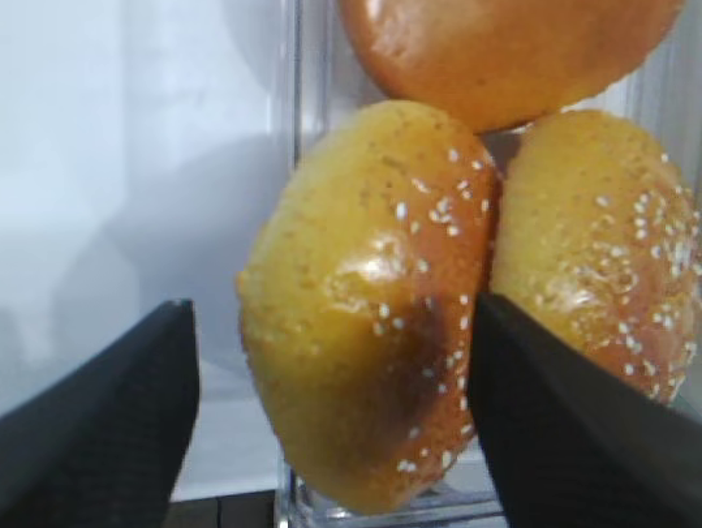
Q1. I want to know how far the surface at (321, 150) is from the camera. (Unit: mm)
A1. Approximately 131 millimetres.

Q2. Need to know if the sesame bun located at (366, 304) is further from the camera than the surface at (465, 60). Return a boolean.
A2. false

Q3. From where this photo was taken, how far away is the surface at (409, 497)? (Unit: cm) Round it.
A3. The camera is 14 centimetres from the surface at (409, 497).

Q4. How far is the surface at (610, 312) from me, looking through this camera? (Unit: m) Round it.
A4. About 0.14 metres.

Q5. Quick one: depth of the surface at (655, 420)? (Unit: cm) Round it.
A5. About 8 centimetres.

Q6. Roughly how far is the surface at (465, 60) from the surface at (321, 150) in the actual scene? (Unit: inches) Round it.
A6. Around 2 inches.

